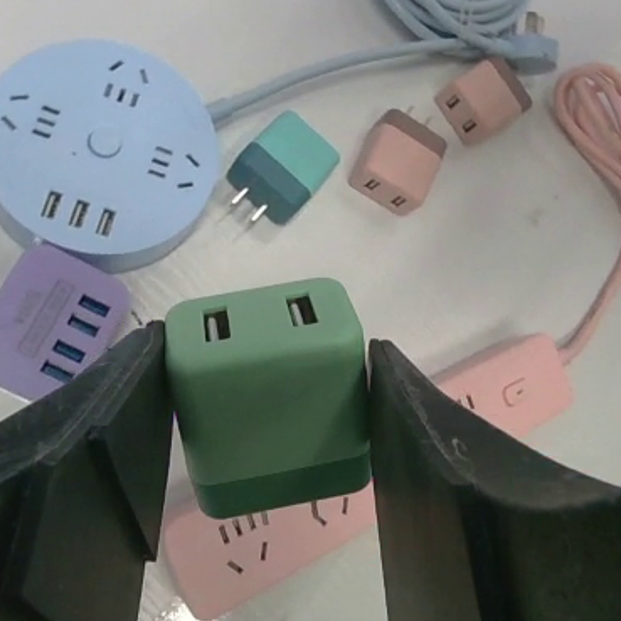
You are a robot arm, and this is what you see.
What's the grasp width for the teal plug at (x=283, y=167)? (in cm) 5.0cm
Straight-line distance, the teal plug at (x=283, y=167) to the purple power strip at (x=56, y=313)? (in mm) 131mm
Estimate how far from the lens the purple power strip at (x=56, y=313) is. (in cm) 27.1cm
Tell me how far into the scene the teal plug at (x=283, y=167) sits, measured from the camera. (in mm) 332mm
